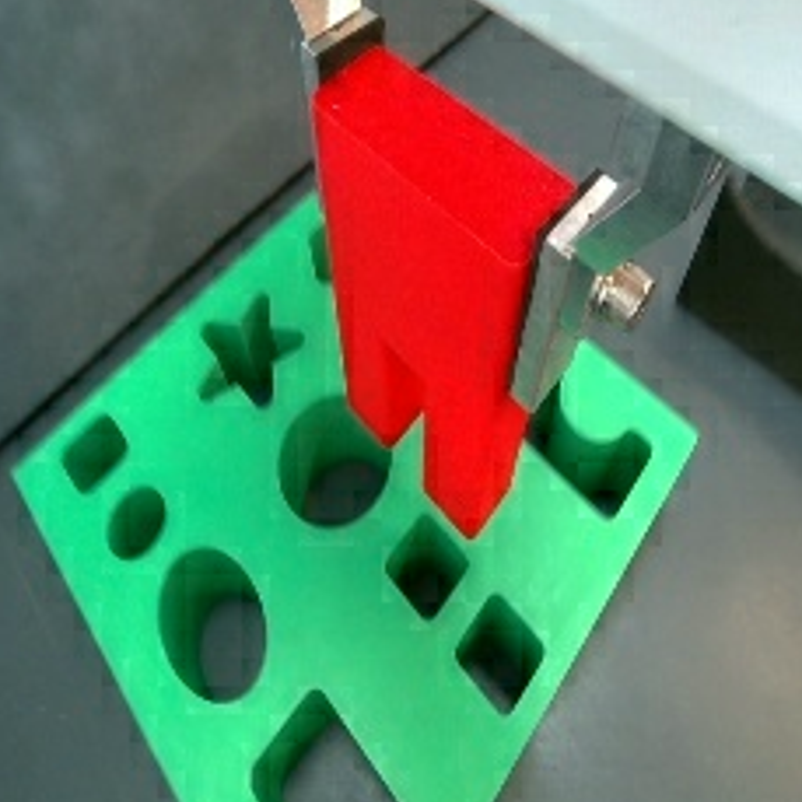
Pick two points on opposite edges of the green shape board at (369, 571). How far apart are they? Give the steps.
True span ≈ 24.2 cm
Edge pixels: (80, 408), (559, 678)
Span in pixels = sqrt((559 - 80)^2 + (678 - 408)^2) = 550 px
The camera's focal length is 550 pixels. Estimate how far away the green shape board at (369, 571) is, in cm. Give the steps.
Depth = focal length * true span / span in pixels = 550 * 24.2 / 550 = 24.2 cm
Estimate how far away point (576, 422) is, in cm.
25.5
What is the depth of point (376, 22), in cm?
14.0
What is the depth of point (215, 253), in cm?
38.6
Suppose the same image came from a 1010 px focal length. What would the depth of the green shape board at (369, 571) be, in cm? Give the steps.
Depth = focal length * true span / span in pixels = 1010 * 24.2 / 550 = 44.4 cm
